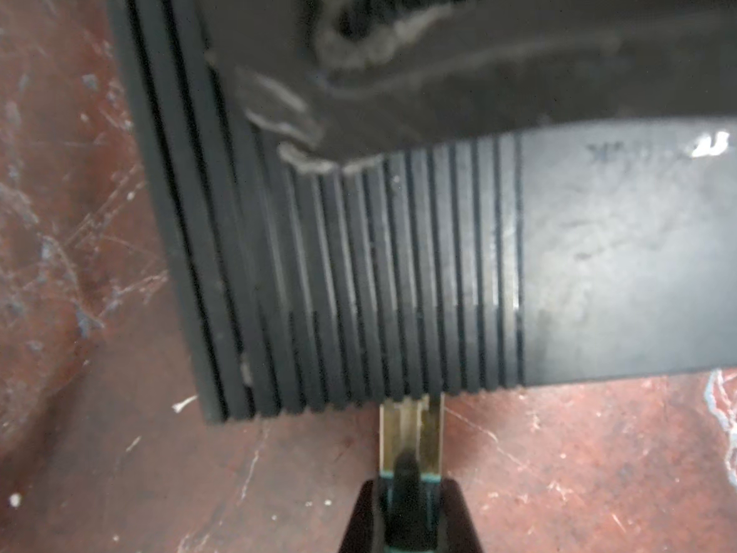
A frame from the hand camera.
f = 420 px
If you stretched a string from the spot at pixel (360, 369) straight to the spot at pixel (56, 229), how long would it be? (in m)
roughly 0.070 metres
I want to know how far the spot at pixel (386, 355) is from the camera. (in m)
roughly 0.064 metres
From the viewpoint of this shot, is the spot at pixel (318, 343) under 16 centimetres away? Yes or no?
yes
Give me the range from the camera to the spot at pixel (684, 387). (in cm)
roughly 9.2 centimetres
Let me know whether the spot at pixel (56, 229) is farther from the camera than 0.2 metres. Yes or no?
no
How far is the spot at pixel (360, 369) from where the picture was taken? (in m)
roughly 0.064 metres
